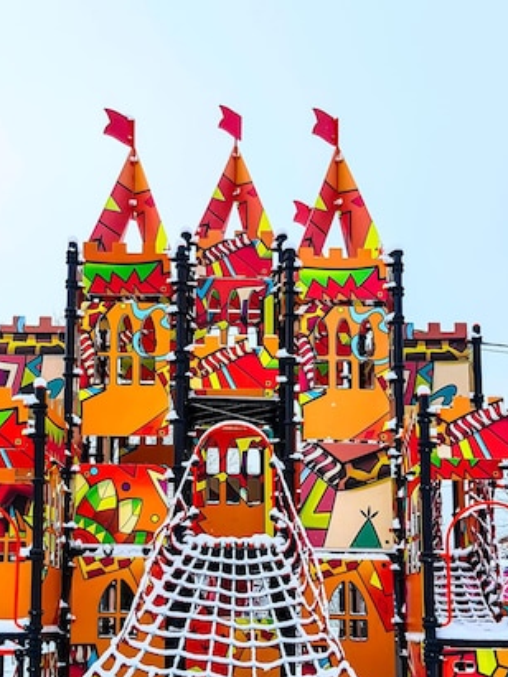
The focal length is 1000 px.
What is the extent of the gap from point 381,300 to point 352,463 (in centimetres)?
164

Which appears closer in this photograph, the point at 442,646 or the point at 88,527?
the point at 442,646

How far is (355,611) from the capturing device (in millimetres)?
9736

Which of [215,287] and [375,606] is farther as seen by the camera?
[215,287]

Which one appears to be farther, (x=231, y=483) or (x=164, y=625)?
(x=231, y=483)

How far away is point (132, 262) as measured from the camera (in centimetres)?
978

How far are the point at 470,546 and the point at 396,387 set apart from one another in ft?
5.85

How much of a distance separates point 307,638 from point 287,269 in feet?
13.0

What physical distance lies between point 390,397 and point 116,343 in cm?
271

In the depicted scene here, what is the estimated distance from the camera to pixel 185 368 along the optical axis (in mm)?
8678

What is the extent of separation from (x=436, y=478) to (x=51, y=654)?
13.1 ft

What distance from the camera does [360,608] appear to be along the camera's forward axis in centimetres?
967

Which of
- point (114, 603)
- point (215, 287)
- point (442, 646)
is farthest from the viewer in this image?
point (215, 287)

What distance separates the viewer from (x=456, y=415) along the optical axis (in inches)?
369

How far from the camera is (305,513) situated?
9.53 meters

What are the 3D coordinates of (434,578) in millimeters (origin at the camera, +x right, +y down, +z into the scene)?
(1564, 2084, 8585)

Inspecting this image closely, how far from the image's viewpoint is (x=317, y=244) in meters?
11.2

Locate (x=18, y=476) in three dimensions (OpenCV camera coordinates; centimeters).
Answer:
(-235, 139, 985)

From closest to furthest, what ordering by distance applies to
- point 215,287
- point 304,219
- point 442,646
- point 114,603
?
point 442,646
point 114,603
point 215,287
point 304,219

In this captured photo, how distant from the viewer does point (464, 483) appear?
10.4 metres

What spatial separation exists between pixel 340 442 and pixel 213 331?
2.01 meters

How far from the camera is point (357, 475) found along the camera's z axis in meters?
9.79

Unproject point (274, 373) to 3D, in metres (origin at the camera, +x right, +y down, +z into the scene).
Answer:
(0.19, 0.32, 9.17)
